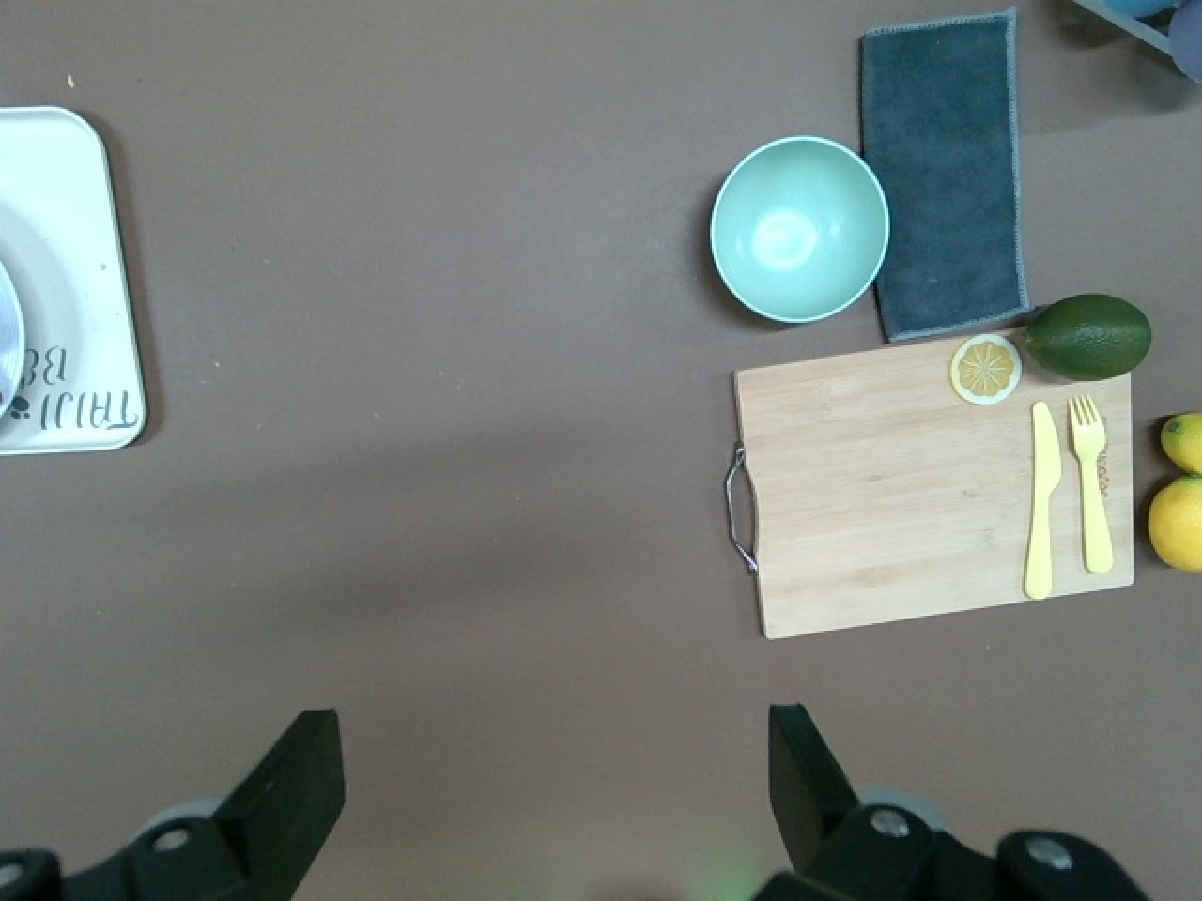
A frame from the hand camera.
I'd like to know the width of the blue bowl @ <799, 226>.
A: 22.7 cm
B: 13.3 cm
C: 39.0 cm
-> B: 13.3 cm
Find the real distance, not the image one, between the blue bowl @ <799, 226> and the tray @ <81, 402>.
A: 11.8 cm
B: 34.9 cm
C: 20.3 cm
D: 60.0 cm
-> D: 60.0 cm
